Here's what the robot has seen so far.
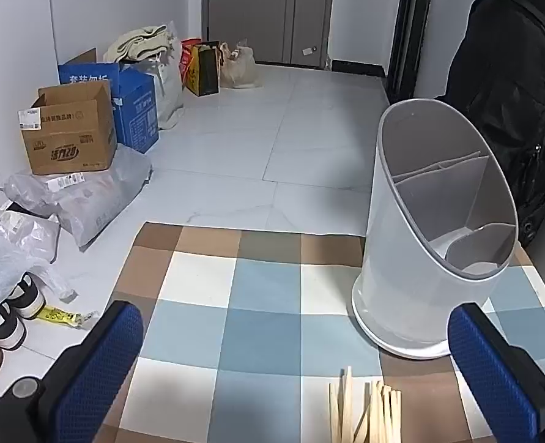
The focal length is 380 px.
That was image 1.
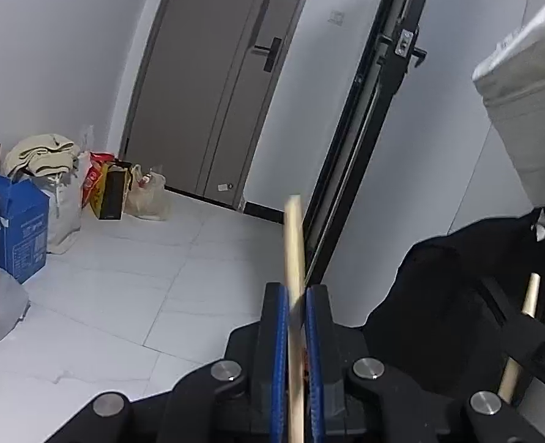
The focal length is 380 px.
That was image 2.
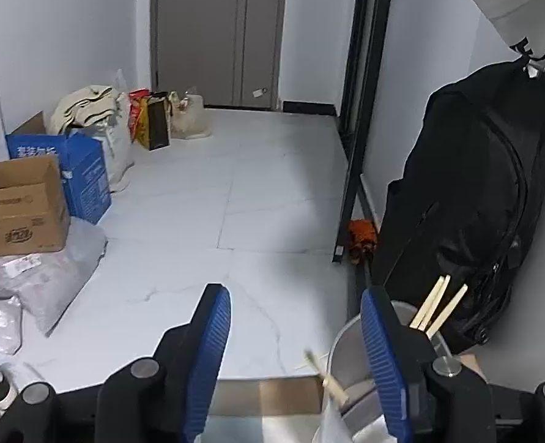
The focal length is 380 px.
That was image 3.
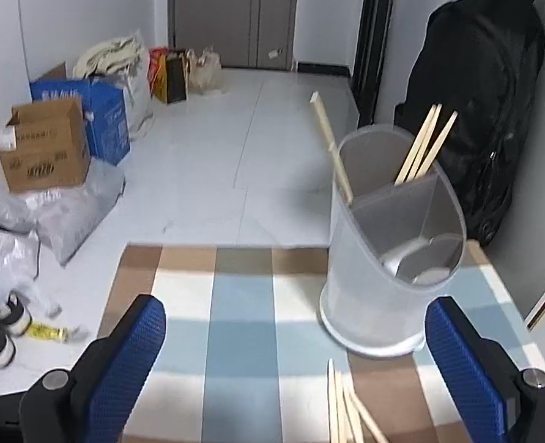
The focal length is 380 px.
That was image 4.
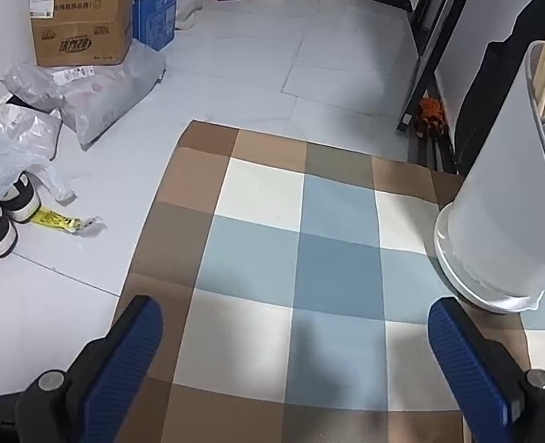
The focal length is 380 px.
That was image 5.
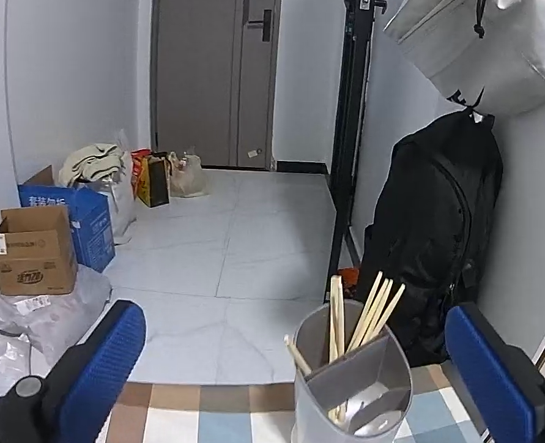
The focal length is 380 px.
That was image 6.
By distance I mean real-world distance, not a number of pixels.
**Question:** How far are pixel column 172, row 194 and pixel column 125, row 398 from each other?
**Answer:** Approx. 1.725 meters

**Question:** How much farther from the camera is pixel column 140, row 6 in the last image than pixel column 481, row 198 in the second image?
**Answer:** 1.528 meters

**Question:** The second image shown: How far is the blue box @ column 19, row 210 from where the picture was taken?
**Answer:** Approx. 0.949 meters

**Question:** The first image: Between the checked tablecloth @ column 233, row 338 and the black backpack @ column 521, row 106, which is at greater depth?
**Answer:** The black backpack

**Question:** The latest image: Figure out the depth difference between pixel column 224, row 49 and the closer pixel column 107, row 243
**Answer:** Approx. 0.875 meters

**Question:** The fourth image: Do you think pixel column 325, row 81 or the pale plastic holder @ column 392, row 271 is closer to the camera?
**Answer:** The pale plastic holder @ column 392, row 271

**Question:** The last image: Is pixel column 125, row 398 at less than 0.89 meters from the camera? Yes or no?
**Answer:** Yes

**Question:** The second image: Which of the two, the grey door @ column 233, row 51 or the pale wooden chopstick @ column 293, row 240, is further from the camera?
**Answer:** The grey door

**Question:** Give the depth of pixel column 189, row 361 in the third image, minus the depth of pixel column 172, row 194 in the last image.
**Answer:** -1.968 meters

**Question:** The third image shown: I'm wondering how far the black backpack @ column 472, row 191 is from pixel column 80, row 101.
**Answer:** Approx. 1.295 meters

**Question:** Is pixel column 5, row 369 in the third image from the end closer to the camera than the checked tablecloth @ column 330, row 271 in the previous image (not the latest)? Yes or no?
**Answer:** No

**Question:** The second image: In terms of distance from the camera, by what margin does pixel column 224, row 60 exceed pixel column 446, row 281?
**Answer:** Approx. 1.732 meters

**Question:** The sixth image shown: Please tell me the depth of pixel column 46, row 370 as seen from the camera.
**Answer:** Approx. 0.872 meters

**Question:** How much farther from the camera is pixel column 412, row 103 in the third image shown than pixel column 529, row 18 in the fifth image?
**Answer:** 0.560 meters

